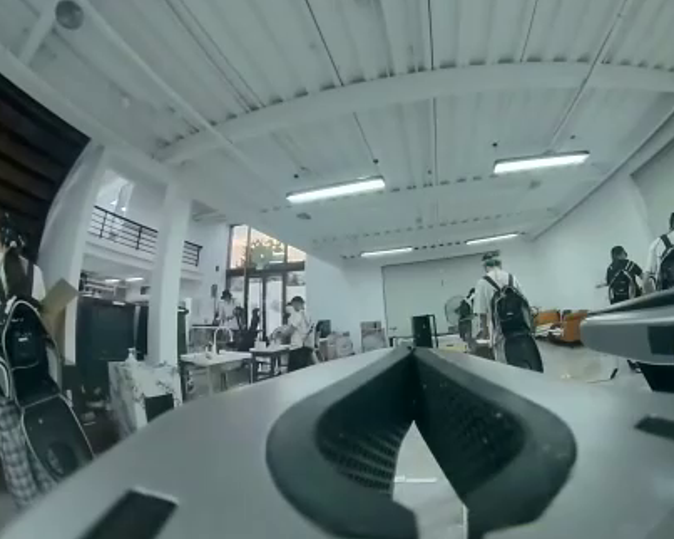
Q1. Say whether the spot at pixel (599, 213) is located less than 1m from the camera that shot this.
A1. Nope

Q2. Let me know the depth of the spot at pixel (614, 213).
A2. Roughly 2.4m

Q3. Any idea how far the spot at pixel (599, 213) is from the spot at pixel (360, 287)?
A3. Roughly 4.9m

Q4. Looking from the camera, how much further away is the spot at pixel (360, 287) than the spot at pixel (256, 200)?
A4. Roughly 1.5m

